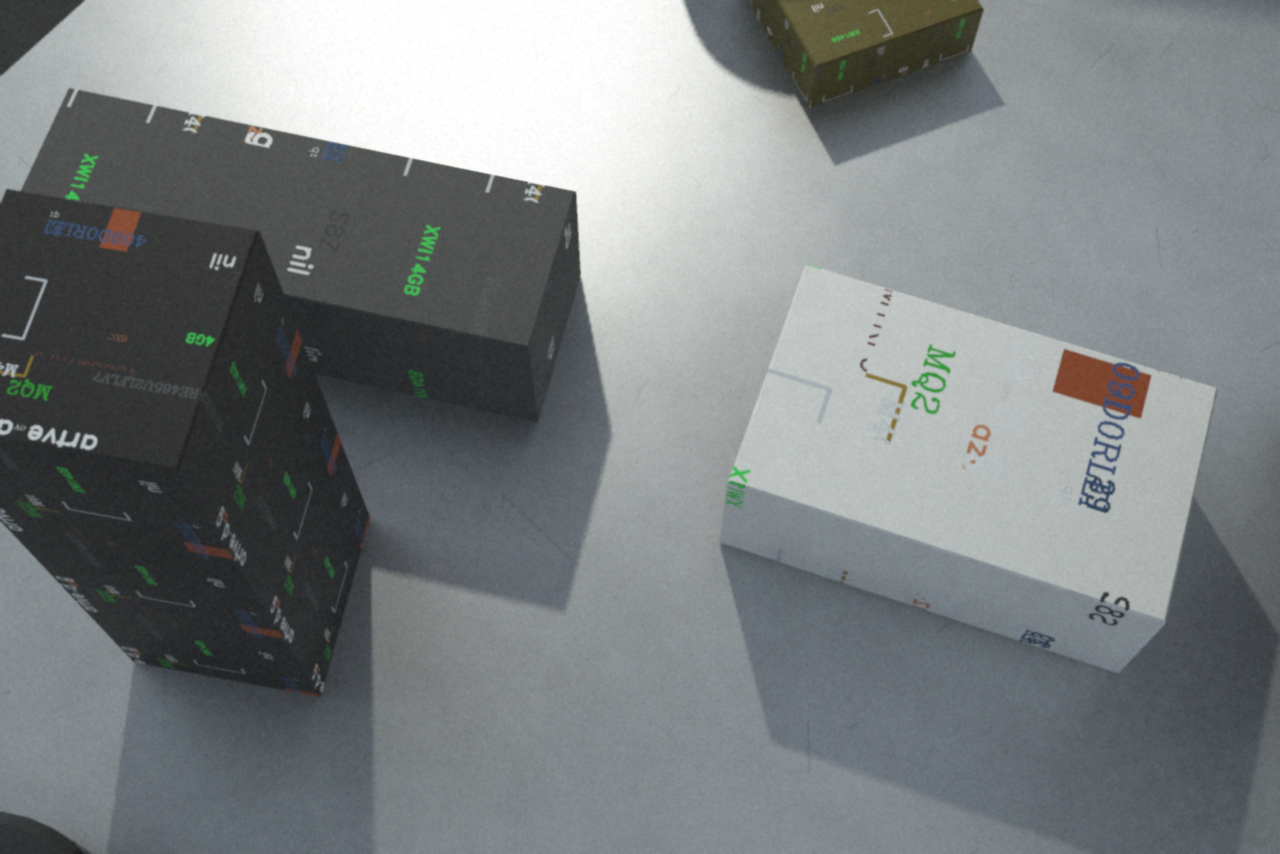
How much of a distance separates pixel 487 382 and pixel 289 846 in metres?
0.183

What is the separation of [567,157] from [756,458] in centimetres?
19.1

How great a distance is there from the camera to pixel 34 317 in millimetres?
425

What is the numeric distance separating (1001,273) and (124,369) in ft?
1.256

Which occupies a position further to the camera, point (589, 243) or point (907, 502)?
point (589, 243)

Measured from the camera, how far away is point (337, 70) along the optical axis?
2.346 ft

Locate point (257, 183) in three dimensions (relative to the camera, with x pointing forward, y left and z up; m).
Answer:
(0.614, 0.144, 0.092)

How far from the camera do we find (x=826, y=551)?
594mm

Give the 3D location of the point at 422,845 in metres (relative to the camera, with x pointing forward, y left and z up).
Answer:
(0.574, 0.077, -0.147)

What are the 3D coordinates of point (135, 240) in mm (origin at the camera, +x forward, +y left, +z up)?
(435, 135, 50)

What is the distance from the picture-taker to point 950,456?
0.573 meters

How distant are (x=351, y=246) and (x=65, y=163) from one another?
11.7 centimetres

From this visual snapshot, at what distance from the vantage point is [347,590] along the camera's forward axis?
1.995 feet

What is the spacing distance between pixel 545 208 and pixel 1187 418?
24.5 cm

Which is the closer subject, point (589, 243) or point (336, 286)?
point (336, 286)

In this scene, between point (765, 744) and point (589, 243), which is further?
point (589, 243)

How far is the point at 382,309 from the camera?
0.592 m

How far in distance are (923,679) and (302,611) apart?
0.741 ft

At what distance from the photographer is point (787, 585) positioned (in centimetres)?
61.5

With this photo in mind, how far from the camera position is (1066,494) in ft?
1.860

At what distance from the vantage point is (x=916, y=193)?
69.0 cm
